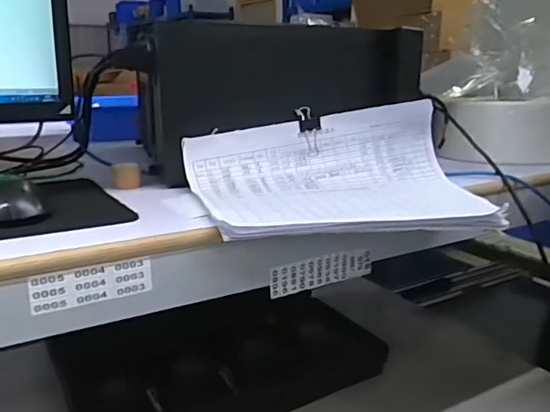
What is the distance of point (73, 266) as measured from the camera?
1.309 ft

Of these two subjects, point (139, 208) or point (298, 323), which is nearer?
point (139, 208)

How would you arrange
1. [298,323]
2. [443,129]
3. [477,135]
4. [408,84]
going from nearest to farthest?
[408,84] → [443,129] → [477,135] → [298,323]

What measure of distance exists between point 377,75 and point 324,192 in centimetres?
16.8

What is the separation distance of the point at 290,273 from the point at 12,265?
0.241m

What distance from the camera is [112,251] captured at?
0.414 metres

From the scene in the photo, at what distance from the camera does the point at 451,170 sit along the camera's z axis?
2.188 ft

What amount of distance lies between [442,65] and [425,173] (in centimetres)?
28.5

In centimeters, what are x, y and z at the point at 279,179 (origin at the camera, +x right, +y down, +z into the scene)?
(0.5, -3.0, 59.1)

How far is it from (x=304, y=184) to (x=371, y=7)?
0.855 m

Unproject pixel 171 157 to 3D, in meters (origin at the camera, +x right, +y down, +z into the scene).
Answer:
(-0.115, -0.054, 0.589)

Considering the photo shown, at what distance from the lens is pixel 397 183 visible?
58.6 centimetres

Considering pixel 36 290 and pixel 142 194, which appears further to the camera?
pixel 142 194

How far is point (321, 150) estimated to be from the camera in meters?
0.604

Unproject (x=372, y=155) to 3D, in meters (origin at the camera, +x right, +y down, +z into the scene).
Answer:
(0.110, -0.057, 0.604)

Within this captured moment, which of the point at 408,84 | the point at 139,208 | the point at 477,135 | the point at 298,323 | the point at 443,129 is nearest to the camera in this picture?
the point at 139,208

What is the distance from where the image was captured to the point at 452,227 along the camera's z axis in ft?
1.630

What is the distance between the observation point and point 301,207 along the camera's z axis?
1.687 ft

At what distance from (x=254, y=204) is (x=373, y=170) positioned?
0.161 meters

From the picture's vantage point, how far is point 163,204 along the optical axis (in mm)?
538

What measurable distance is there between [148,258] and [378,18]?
102.7cm

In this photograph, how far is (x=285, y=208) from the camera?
0.500 metres

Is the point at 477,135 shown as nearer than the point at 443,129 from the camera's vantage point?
No
